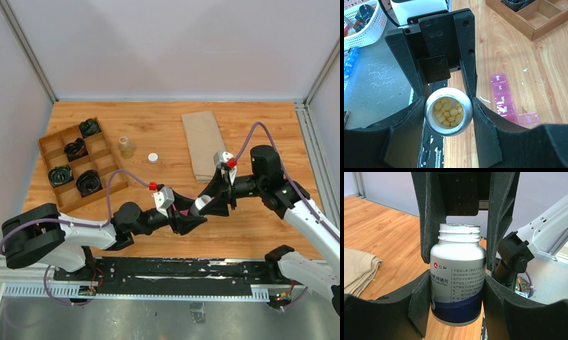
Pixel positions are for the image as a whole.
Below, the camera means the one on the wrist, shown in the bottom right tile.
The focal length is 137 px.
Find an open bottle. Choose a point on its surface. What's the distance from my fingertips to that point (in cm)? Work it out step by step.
Where the fingertips would meet: pixel (457, 274), depth ~ 14.9 cm
Open bottle: pixel (457, 277), depth ~ 10.3 cm
Forward = object depth - fingertip depth = 10.3 - 14.9 = -4.6 cm
Right of the fingertips ~ 0.1 cm
Down from the fingertips ~ -0.4 cm
Total distance = sqrt(forward**2 + right**2 + down**2) = sqrt((-4.6)**2 + 0.1**2 + (-0.4)**2) = 4.6 cm
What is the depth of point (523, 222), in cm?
62.0
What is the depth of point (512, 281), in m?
0.398
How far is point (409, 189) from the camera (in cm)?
66.2
